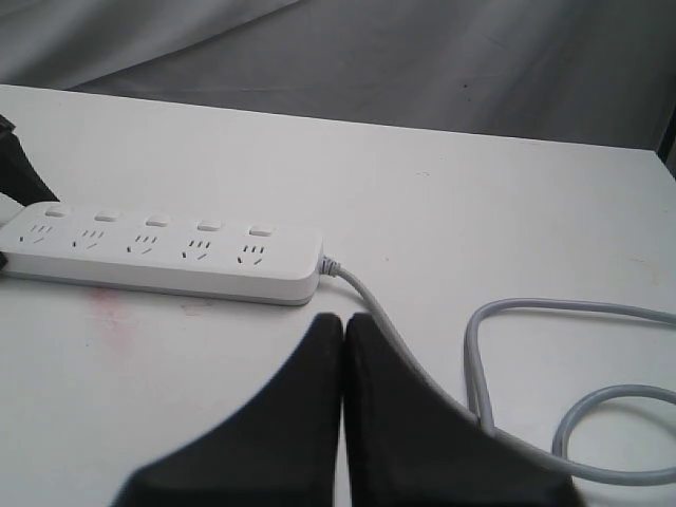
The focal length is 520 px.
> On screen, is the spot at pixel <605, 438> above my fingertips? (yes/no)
No.
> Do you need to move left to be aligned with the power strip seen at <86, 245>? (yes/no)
Yes.
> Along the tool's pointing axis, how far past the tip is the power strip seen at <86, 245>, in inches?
10.6 inches.
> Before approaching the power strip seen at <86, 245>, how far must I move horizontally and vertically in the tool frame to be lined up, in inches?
7.4 inches left, then 2.9 inches down.
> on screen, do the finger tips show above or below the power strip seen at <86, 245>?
Below.
